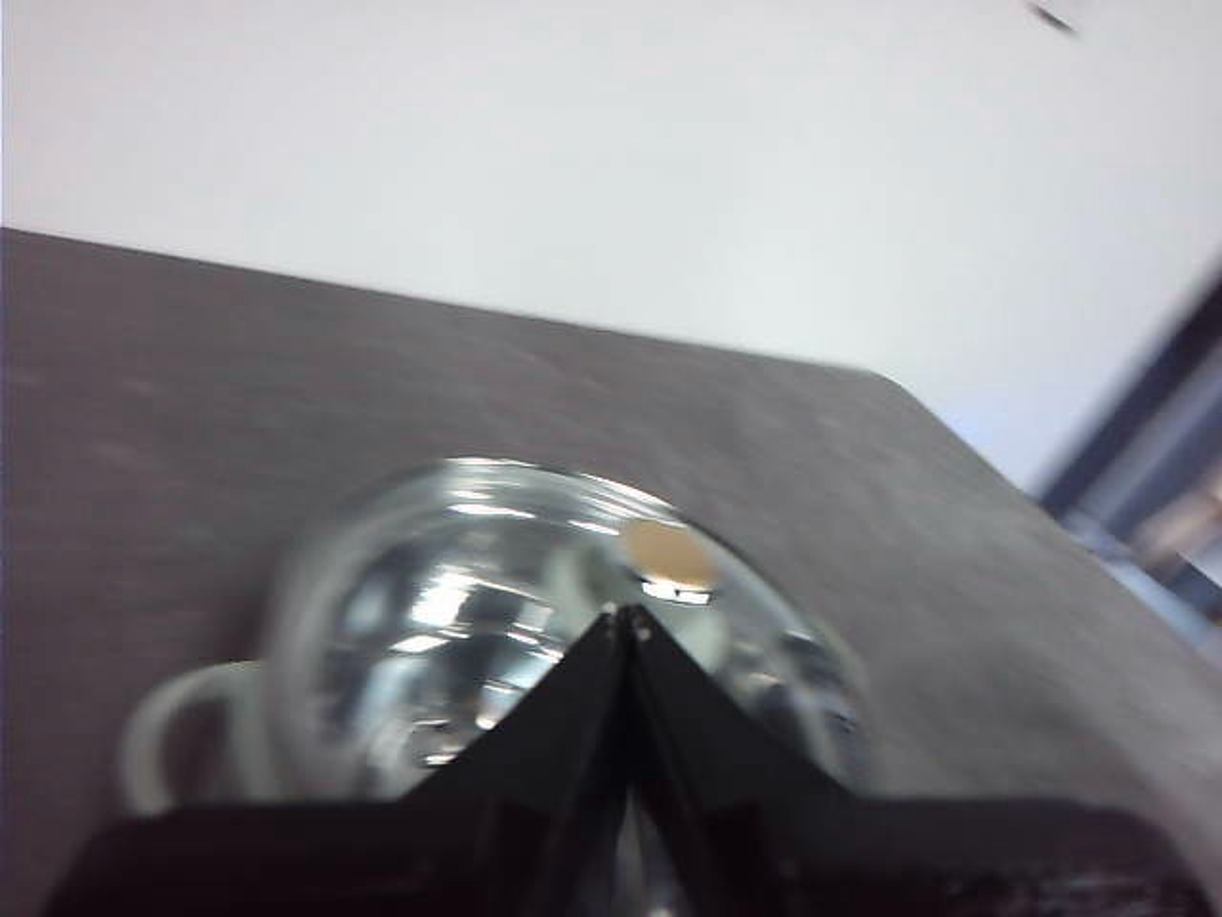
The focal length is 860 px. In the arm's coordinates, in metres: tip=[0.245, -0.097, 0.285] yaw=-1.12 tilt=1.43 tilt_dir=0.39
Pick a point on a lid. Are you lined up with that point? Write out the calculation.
Lid: pixel (451, 583)
Spot straight below the gripper: below the picture
Error right in the picture ≈ -0.015 m
Error up in the picture ≈ 0.186 m
Picture right, in the arm's axes = (cos(yaw), sin(yaw)) = (cos(-1.12), sin(-1.12)) = (0.436, -0.900)
Picture up, in the arm's axes = (-sin(yaw), cos(yaw)) = (0.900, 0.436)
Move = error right × picture right + error up × picture up = -0.015 × (0.436, -0.900) + 0.186 × (0.900, 0.436) = (0.161, 0.095) m
New position = tip + move = (0.245, -0.097) + (0.161, 0.095) = (0.406, -0.002) m
Distance to move = √(0.161² + 0.095²) = 0.187 m
Lined up (within 0.02 m)? 0.187 ≥ 0.02, so no
